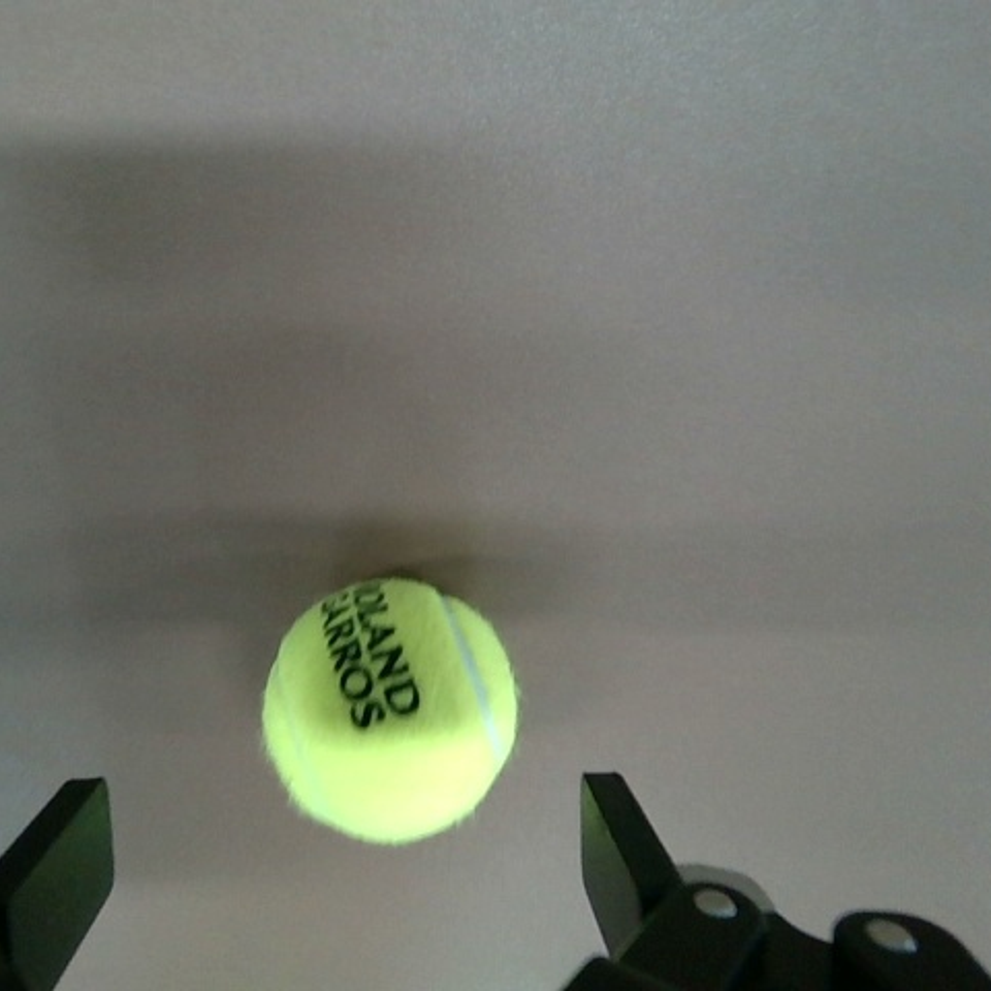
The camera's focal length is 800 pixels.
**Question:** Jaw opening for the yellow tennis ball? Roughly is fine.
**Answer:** Approximately 62 mm

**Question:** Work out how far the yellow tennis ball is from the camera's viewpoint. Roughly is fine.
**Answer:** Approximately 186 mm

